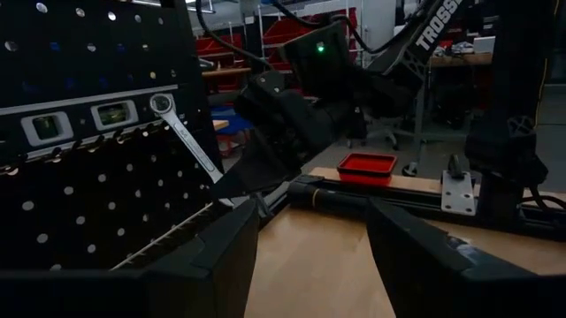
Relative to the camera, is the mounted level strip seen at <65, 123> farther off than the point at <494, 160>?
No.
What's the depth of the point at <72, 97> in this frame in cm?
Approximately 26.9 centimetres.
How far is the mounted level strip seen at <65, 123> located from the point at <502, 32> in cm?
Approximately 51.8 centimetres.
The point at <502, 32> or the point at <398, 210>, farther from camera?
The point at <502, 32>.
